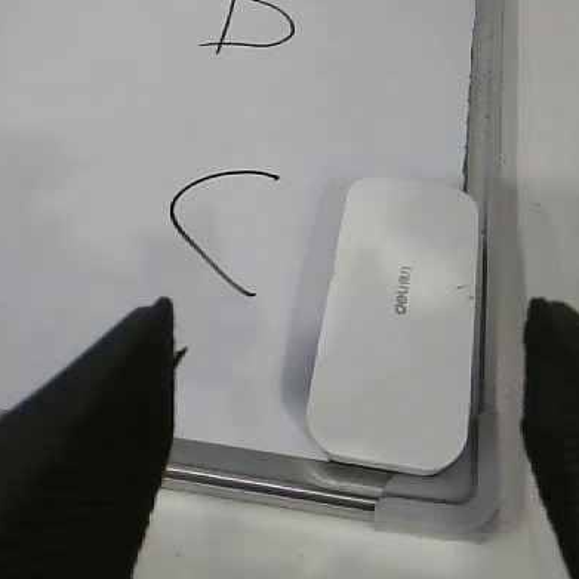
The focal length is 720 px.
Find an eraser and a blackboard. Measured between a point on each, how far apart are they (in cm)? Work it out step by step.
Eraser: pixel (396, 320), depth ~ 28.9 cm
Blackboard: pixel (25, 92), depth ~ 39.6 cm
Offset across the image ~ 22.1 cm
Depth offset = 39.6 - 28.9 = 10.7 cm
Total distance = sqrt(offset across the image**2 + depth offset**2) = sqrt(22.1**2 + 10.7**2) = 24.6 cm
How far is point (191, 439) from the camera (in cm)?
29.1
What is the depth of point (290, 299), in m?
0.330
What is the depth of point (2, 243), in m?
0.339
